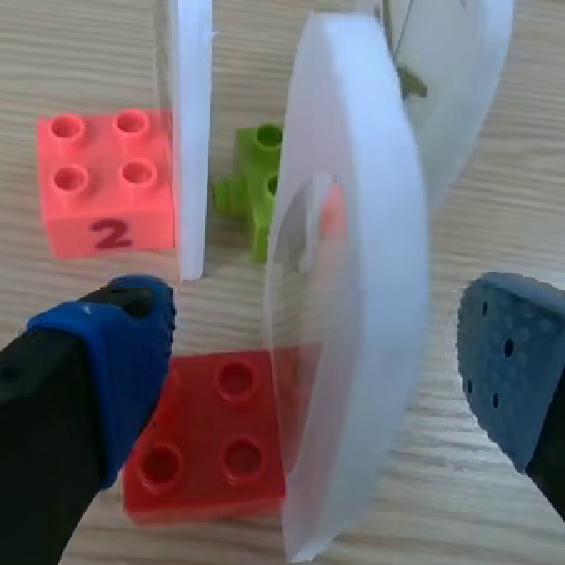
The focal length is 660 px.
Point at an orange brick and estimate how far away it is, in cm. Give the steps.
Pixel: (102, 164)
Edge pixels: (100, 116), (110, 250)
Apparent size = sqrt((110 - 100)^2 + (250 - 116)^2) = 134 px
True size: about 3.3 cm
Depth = focal length * true size / apparent size = 660 * 3.3 / 134 = 16.3 cm
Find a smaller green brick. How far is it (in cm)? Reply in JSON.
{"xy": [244, 195], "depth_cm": 16.4}
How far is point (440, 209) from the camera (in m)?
0.190
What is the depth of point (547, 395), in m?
0.107
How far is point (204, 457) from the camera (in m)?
0.126
